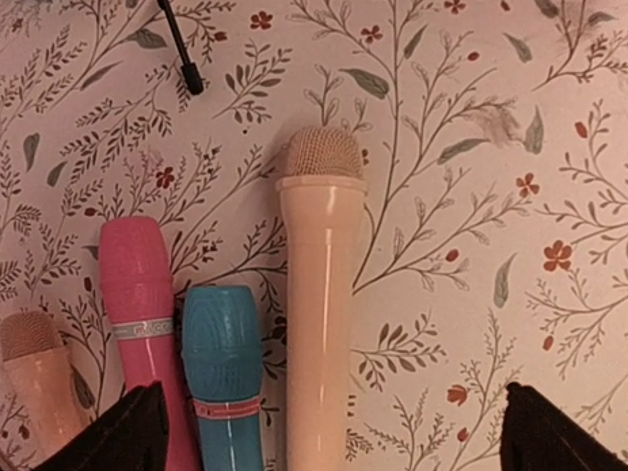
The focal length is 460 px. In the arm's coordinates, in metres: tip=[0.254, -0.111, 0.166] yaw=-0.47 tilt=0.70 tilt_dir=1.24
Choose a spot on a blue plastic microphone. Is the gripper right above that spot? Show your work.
Blue plastic microphone: pixel (221, 342)
Going straight down, the gripper lands at: (367, 344)
Offset right in the image ≈ -0.072 m
Offset up in the image ≈ 0.003 m
Image right, in the arm's axes = (cos(yaw), sin(yaw)) = (cos(-0.47), sin(-0.47)) = (0.892, -0.453)
Image up, in the arm's axes = (-sin(yaw), cos(yaw)) = (0.453, 0.892)
Move = offset right · image right + offset up · image up = -0.072 · (0.892, -0.453) + 0.003 · (0.453, 0.892) = (-0.063, 0.035) m
Goal = tip + move = (0.254, -0.111) + (-0.063, 0.035) = (0.191, -0.076) m
Distance to move = √((-0.063)² + 0.035²) = 0.072 m
Lined up (within 0.02 m)? 0.072 ≥ 0.02, so no
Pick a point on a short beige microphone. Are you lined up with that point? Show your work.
Short beige microphone: pixel (38, 367)
Going straight down, the gripper lands at: (367, 344)
Offset right in the image ≈ -0.197 m
Offset up in the image ≈ -0.027 m
Image right, in the arm's axes = (cos(yaw), sin(yaw)) = (cos(-0.47), sin(-0.47)) = (0.892, -0.453)
Image up, in the arm's axes = (-sin(yaw), cos(yaw)) = (0.453, 0.892)
Move = offset right · image right + offset up · image up = -0.197 · (0.892, -0.453) + (-0.027) · (0.453, 0.892) = (-0.188, 0.065) m
Goal = tip + move = (0.254, -0.111) + (-0.188, 0.065) = (0.066, -0.046) m
Distance to move = √((-0.188)² + 0.065²) = 0.199 m
Lined up (within 0.02 m)? 0.199 ≥ 0.02, so no
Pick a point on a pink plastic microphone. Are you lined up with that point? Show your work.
Pink plastic microphone: pixel (134, 261)
Going straight down, the gripper lands at: (367, 344)
Offset right in the image ≈ -0.126 m
Offset up in the image ≈ 0.043 m
Image right, in the arm's axes = (cos(yaw), sin(yaw)) = (cos(-0.47), sin(-0.47)) = (0.892, -0.453)
Image up, in the arm's axes = (-sin(yaw), cos(yaw)) = (0.453, 0.892)
Move = offset right · image right + offset up · image up = -0.126 · (0.892, -0.453) + 0.043 · (0.453, 0.892) = (-0.093, 0.095) m
Goal = tip + move = (0.254, -0.111) + (-0.093, 0.095) = (0.161, -0.016) m
Distance to move = √((-0.093)² + 0.095²) = 0.133 m
Lined up (within 0.02 m)? 0.133 ≥ 0.02, so no
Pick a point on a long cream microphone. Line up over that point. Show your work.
Long cream microphone: pixel (322, 187)
Going straight down, the gripper lands at: (367, 344)
Offset right in the image ≈ -0.019 m
Offset up in the image ≈ 0.080 m
Image right, in the arm's axes = (cos(yaw), sin(yaw)) = (cos(-0.47), sin(-0.47)) = (0.892, -0.453)
Image up, in the arm's axes = (-sin(yaw), cos(yaw)) = (0.453, 0.892)
Move = offset right · image right + offset up · image up = -0.019 · (0.892, -0.453) + 0.080 · (0.453, 0.892) = (0.019, 0.080) m
Goal = tip + move = (0.254, -0.111) + (0.019, 0.080) = (0.273, -0.031) m
Distance to move = √(0.019² + 0.080²) = 0.082 m
Lined up before the move (within 0.02 m)? 0.082 ≥ 0.02, so no
